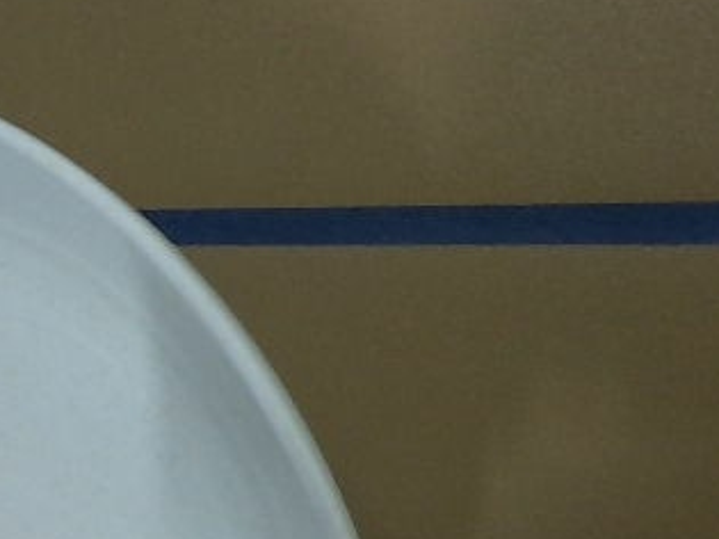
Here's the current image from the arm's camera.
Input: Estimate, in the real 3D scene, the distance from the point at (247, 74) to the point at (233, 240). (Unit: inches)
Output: 1.8 in.
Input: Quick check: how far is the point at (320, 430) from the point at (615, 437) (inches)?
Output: 2.9 in.
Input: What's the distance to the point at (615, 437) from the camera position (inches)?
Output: 10.1 in.
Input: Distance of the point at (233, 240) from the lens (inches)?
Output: 11.1 in.
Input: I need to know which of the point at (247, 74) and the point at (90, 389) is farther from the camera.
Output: The point at (247, 74).
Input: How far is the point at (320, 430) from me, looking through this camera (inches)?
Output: 10.7 in.
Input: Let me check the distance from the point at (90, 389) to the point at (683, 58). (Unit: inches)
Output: 6.3 in.
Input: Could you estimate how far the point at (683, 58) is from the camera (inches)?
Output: 10.0 in.
